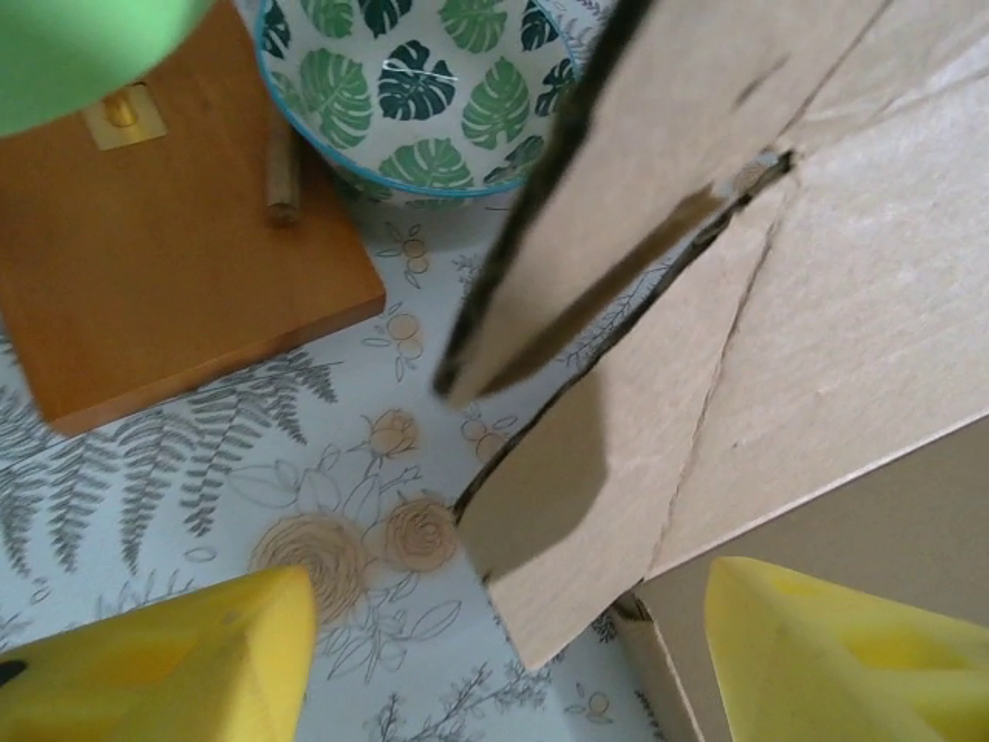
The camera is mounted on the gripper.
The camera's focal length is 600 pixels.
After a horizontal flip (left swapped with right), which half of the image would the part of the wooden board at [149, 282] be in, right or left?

Right

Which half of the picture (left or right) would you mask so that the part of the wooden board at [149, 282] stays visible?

Right

